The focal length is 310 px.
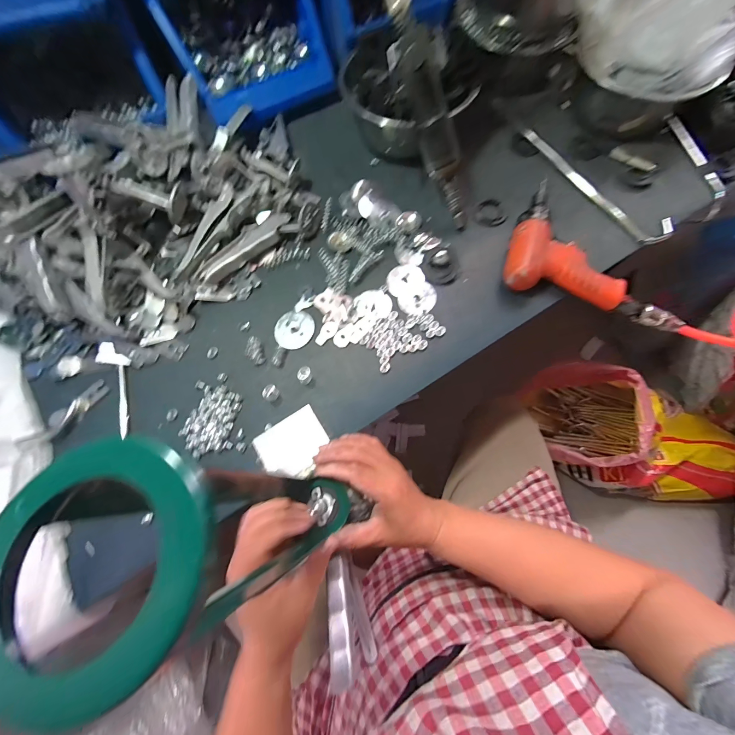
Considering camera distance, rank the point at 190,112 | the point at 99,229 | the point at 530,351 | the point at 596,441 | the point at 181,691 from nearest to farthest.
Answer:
the point at 99,229 < the point at 190,112 < the point at 181,691 < the point at 596,441 < the point at 530,351

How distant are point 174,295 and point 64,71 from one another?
0.343 meters

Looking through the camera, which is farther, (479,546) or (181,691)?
(181,691)

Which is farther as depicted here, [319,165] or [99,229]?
[319,165]

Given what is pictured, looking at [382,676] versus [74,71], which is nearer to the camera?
[382,676]

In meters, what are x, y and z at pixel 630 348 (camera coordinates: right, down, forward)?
(0.861, -0.062, 1.015)

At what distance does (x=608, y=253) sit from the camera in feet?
1.348

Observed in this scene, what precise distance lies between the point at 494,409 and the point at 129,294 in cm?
59.1

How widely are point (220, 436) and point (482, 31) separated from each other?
2.224 feet

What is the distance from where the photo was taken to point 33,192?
354 mm

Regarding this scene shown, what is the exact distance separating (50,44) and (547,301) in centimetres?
71.6

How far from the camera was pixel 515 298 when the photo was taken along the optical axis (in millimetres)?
392

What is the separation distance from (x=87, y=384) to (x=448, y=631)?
480 millimetres

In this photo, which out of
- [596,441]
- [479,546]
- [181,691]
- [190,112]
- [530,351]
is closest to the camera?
[479,546]

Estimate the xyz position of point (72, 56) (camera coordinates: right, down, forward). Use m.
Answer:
(-0.392, -0.413, 0.412)

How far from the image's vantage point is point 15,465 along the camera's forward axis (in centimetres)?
31.3

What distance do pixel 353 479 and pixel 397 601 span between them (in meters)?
0.171

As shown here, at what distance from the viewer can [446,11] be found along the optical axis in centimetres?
48.8

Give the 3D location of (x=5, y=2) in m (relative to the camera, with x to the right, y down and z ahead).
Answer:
(-0.336, -0.338, 0.287)

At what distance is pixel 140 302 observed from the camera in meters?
0.395

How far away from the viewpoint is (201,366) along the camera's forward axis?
0.372 meters

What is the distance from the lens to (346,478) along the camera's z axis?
286 mm

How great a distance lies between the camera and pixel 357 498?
29.6 cm
